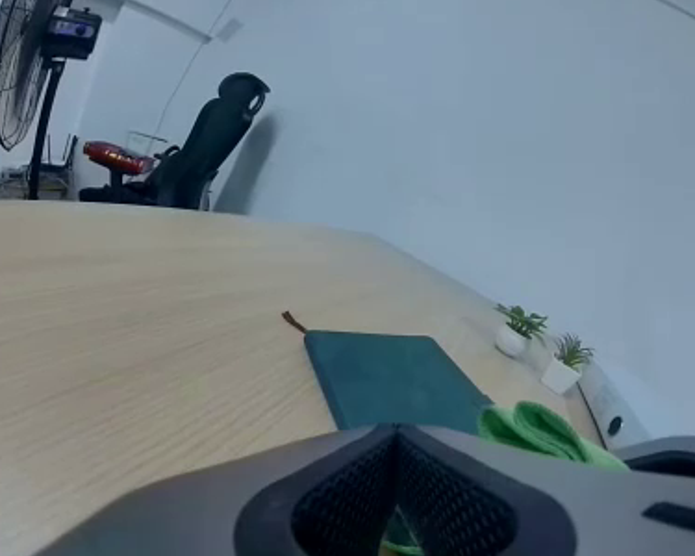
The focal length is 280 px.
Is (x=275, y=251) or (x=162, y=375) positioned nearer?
(x=162, y=375)

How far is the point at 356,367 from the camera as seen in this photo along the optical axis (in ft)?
0.736

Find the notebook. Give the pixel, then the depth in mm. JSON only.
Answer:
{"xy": [390, 379], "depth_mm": 225}

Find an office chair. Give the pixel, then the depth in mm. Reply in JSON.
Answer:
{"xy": [212, 141], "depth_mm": 1127}

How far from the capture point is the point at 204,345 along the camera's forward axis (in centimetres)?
20.2

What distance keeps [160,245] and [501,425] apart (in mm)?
375

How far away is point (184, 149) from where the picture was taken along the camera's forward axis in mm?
1041

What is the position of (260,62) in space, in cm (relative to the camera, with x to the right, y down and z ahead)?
(-54.5, -125.2, 140.3)

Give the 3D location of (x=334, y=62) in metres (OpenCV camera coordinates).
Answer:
(-0.091, -1.014, 1.141)

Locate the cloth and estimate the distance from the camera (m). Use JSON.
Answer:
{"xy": [547, 430], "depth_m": 0.094}

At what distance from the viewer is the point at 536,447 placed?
9.2 cm

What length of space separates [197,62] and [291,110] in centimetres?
107.6

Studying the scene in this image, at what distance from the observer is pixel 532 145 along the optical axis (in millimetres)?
741

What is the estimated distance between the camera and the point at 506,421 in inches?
4.22

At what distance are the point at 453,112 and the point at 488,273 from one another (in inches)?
23.57

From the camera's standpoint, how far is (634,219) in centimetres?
57.8

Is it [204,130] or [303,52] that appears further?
[303,52]

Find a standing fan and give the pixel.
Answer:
(43, 10)

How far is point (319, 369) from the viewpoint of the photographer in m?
0.216

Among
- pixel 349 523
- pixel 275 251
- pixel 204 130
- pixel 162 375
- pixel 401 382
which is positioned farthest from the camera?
pixel 204 130

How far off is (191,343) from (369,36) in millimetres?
1426
